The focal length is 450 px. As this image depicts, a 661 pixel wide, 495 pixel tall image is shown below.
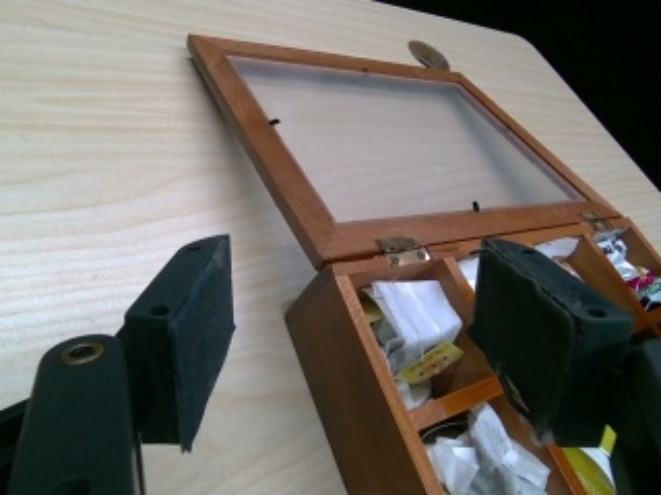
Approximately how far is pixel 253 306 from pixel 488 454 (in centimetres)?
11.6

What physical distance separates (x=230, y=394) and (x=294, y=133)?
0.522 ft

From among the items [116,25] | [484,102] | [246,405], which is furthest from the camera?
[484,102]

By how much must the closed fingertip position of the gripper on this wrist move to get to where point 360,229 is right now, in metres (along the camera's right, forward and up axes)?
(0.007, 0.090, 0.015)

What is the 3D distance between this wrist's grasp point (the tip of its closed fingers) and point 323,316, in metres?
0.075

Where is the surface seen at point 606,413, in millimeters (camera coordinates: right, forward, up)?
(44, 72, -26)

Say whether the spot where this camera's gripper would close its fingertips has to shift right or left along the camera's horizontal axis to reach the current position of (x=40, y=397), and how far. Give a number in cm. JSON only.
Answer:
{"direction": "left", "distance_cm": 4.4}

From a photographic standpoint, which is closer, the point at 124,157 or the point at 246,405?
the point at 246,405

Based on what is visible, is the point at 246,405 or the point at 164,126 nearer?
the point at 246,405

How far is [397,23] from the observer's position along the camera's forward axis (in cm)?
46.5

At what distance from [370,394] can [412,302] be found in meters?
0.048

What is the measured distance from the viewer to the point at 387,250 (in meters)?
0.199

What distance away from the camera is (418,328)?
0.603ft

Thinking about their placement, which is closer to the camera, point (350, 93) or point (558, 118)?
point (350, 93)

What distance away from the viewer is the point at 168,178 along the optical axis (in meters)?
0.231

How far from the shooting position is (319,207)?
20.5 centimetres

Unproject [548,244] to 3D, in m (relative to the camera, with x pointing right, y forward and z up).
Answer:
(0.125, 0.260, 0.002)

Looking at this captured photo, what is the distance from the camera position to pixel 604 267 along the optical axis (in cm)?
27.3

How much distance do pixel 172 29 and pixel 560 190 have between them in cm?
30.0

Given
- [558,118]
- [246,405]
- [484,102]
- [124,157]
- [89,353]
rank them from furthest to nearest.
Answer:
[558,118], [484,102], [124,157], [246,405], [89,353]

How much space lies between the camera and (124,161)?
224 millimetres

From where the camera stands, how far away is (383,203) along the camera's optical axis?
268 mm

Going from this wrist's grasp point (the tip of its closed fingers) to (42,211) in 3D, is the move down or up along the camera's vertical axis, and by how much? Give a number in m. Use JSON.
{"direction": "up", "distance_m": 0.023}

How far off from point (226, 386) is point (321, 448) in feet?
0.157

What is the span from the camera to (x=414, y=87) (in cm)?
37.6

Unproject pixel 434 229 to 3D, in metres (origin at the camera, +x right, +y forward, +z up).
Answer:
(0.052, 0.225, 0.009)

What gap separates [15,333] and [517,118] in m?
0.461
